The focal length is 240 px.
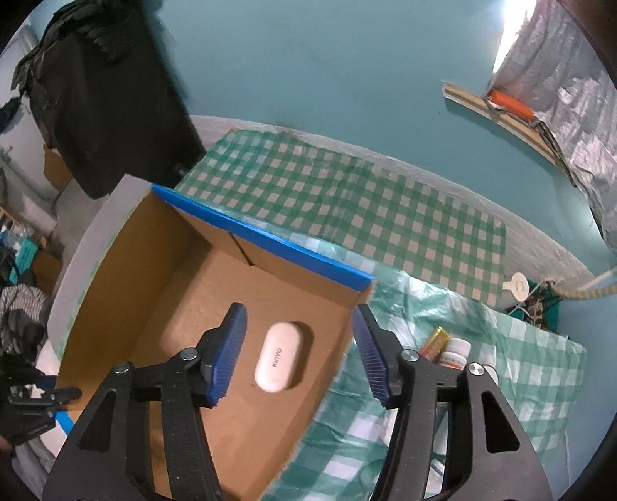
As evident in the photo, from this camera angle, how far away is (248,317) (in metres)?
0.249

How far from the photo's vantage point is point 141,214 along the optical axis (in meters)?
0.200

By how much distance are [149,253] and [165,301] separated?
0.071 meters

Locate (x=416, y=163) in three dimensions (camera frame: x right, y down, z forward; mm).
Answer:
(376, -274, 660)

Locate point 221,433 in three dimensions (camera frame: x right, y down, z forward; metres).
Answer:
(-0.085, 0.203, 0.193)

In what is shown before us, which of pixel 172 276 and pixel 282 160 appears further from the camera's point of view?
pixel 282 160

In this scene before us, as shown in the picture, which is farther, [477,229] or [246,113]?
[246,113]

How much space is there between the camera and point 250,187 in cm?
76.6

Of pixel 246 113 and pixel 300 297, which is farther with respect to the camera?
pixel 246 113

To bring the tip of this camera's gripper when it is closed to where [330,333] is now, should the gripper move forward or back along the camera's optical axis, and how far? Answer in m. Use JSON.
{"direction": "forward", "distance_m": 0.105}

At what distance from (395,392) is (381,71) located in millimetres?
650

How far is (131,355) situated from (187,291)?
0.403ft

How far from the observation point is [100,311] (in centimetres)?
17.5

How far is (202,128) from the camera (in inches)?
38.49

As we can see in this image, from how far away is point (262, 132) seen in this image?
838 millimetres

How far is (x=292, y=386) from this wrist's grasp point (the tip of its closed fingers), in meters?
0.134

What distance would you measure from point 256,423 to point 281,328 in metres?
0.113

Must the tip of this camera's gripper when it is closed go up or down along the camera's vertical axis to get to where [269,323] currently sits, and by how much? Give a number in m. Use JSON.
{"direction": "down", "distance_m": 0.043}

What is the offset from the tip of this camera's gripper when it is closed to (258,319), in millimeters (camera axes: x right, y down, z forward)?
(-44, 39, 118)

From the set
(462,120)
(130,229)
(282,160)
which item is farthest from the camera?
(282,160)

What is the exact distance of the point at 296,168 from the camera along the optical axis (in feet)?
2.532

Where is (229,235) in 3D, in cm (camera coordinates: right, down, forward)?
(-6.1, -1.2, 20.3)

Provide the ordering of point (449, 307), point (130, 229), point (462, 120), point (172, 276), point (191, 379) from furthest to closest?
point (462, 120), point (172, 276), point (449, 307), point (130, 229), point (191, 379)

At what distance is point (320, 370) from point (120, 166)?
104.0cm

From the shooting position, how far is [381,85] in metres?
0.485

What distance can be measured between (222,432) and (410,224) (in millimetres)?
675

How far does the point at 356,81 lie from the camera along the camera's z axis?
0.510 m
